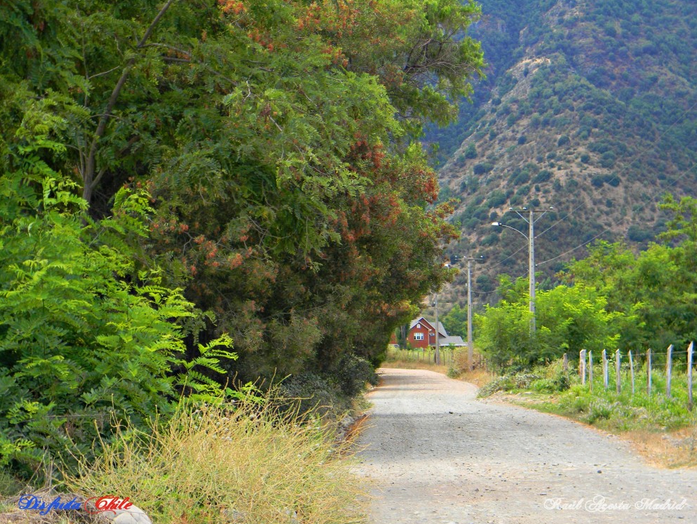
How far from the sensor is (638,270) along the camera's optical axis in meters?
46.5

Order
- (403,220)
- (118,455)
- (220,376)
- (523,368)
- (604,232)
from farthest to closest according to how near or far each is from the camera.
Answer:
1. (604,232)
2. (523,368)
3. (403,220)
4. (220,376)
5. (118,455)

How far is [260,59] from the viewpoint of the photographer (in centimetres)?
1129

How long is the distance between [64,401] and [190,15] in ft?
17.0

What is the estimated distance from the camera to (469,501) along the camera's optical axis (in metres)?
9.89

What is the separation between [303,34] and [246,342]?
590 cm

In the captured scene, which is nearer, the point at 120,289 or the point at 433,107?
the point at 120,289

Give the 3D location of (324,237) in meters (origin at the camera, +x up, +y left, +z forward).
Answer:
(0.37, 0.37, 12.36)

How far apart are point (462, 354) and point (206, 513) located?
56.9m

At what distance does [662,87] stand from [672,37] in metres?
6.41

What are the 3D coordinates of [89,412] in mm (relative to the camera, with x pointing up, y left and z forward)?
(-1531, 2632, 8194)

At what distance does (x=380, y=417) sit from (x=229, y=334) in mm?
9850

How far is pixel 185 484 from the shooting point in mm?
7680

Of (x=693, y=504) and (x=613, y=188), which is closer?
(x=693, y=504)

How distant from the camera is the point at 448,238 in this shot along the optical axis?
26090 mm

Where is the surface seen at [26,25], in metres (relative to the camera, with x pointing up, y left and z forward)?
(2.16, 2.93, 7.33)

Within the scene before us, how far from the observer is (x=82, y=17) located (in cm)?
996

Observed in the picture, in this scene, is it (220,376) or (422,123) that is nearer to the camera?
(220,376)

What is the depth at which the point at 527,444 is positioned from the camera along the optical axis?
16.2m

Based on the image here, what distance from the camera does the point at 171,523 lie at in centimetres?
728

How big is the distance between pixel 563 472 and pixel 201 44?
26.6ft

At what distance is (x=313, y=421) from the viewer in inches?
403

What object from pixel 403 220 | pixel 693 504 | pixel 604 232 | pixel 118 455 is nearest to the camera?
pixel 118 455
